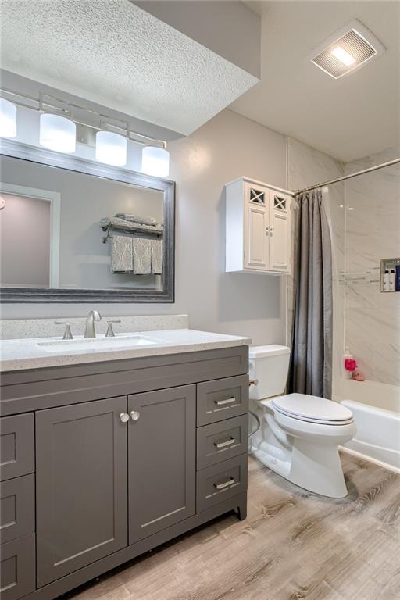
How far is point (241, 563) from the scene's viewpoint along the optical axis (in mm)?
1231

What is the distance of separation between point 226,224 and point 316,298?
864mm

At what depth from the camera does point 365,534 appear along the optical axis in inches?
54.2

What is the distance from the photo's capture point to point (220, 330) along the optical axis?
6.91 ft

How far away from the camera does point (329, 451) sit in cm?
169

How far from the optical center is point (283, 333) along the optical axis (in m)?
2.51

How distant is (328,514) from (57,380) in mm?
1476

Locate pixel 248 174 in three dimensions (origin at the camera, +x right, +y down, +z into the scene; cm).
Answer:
(36, -94, 228)

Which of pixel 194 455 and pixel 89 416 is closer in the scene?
pixel 89 416

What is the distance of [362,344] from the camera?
2.90m

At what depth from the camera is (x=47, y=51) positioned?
4.03ft

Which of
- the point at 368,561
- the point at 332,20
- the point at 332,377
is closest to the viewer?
the point at 368,561

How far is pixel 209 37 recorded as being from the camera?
1253 millimetres

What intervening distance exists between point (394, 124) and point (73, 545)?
10.6ft

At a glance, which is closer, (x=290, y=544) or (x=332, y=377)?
(x=290, y=544)

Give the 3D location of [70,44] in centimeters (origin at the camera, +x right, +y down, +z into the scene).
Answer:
(-51, -102, 120)

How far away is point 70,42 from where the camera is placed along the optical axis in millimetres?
1195

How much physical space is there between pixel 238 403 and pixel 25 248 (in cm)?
125

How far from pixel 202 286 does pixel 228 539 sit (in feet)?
4.41

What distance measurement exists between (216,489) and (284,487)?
60 centimetres

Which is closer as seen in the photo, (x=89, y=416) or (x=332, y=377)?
(x=89, y=416)

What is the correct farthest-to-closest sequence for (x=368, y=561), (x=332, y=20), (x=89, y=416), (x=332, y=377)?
1. (x=332, y=377)
2. (x=332, y=20)
3. (x=368, y=561)
4. (x=89, y=416)

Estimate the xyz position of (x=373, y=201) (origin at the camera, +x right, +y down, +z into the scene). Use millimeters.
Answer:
(1627, -929, 2842)
